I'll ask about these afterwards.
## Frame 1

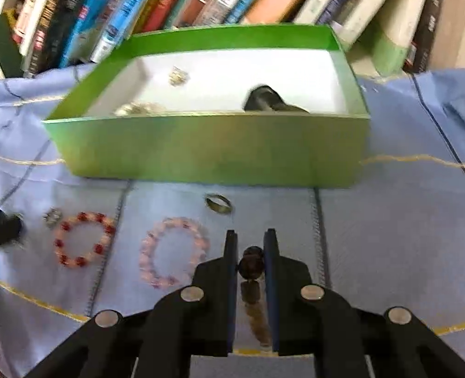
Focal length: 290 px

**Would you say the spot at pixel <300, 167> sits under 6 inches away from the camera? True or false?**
false

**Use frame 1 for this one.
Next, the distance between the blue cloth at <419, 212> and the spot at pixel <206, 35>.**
12.4 inches

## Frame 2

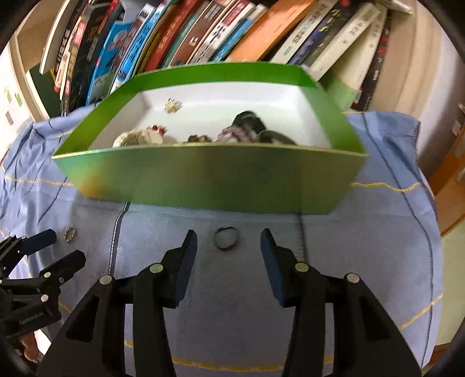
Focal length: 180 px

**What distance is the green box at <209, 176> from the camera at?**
4.6 inches

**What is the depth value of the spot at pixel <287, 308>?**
4.1 inches

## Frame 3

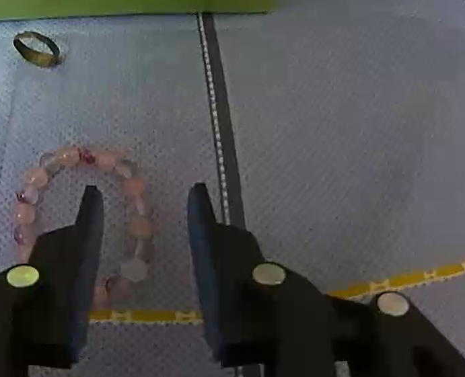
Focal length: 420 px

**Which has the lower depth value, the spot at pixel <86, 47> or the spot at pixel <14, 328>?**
the spot at pixel <14, 328>

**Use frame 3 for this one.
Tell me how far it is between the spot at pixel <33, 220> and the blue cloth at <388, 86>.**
6.2 inches

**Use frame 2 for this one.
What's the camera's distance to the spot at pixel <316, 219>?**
5.7 inches

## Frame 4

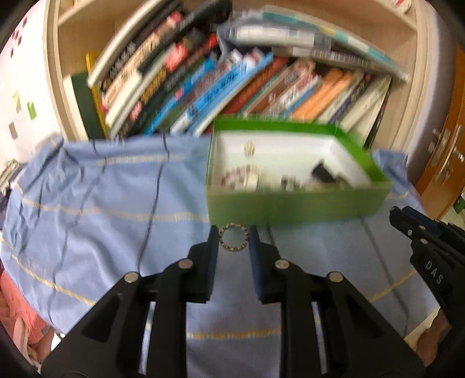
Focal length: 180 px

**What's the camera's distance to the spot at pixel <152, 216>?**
9.6 inches

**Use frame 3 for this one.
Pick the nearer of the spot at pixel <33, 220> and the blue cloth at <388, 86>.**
the spot at pixel <33, 220>

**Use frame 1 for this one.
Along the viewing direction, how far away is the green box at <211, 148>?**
8.2 inches

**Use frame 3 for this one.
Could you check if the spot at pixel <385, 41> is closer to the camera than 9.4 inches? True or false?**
true

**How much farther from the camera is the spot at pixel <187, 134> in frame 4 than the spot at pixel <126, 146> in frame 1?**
5.0 inches

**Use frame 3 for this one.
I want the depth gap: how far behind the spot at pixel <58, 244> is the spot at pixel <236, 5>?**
3.5 inches

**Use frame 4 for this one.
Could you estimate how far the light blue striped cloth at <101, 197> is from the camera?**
10.5 inches

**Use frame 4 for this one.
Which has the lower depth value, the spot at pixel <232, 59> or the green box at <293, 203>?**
the green box at <293, 203>

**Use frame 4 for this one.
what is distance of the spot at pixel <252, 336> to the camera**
5.2 inches

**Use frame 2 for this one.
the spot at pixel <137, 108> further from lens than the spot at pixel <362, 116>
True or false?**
true

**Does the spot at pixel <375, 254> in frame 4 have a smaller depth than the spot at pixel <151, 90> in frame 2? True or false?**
true

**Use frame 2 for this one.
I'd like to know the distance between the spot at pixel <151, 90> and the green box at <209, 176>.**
9.6 inches

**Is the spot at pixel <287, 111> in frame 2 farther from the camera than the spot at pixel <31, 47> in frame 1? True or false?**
false

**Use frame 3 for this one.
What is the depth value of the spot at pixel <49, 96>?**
6.2 inches

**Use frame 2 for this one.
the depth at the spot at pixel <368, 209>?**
5.6 inches

